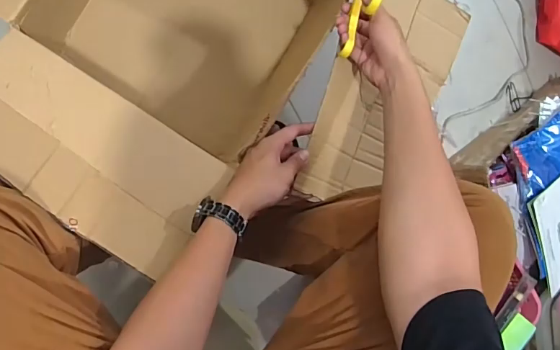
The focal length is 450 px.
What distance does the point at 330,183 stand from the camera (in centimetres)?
58.5

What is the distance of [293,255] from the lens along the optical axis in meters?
0.561

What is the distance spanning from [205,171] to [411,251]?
0.903 feet

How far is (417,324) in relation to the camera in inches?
12.14

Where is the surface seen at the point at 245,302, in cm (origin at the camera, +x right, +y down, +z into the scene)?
(-5.4, 23.1, 78.2)

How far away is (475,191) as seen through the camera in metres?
0.419

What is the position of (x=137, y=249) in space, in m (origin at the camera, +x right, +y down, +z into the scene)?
(-0.144, 0.078, 0.435)

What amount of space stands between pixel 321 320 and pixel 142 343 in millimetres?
196

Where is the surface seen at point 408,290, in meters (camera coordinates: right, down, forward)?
(0.104, 0.088, 0.329)

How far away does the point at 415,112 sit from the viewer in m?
0.436

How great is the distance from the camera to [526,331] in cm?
67.2

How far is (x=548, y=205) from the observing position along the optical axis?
2.341 feet

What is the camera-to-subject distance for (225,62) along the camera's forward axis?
733mm

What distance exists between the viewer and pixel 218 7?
0.718 m
